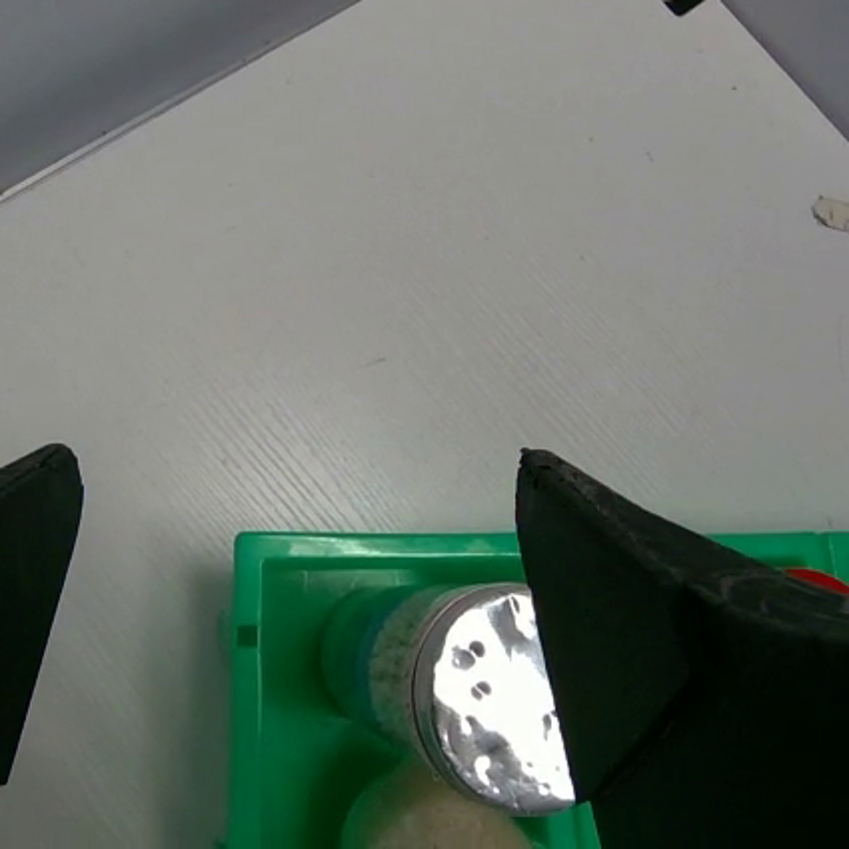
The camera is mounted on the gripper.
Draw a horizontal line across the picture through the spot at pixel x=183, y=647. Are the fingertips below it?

No

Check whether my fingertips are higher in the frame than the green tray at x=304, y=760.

Yes

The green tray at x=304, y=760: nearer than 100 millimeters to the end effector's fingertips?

No

